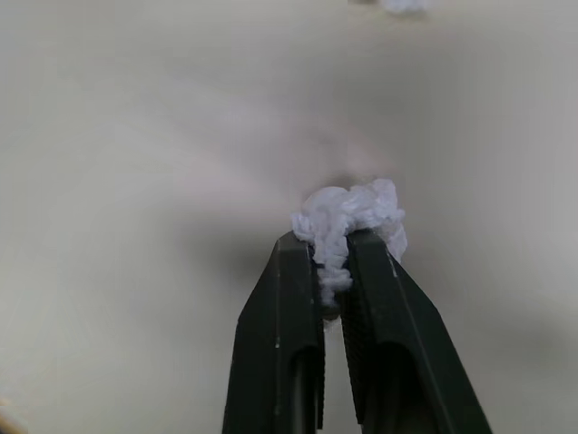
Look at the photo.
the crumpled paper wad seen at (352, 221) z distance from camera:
8.3 cm.
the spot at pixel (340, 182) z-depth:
10.7 cm.
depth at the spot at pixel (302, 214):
9.2 cm.
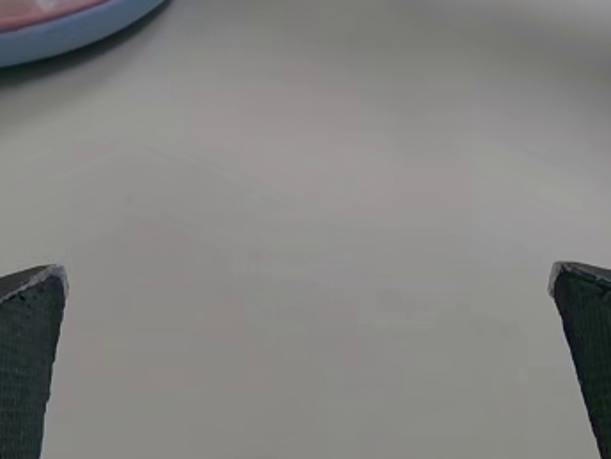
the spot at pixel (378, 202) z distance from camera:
22.0 cm.
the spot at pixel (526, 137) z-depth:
24.7 cm.
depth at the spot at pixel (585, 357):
9.6 cm.
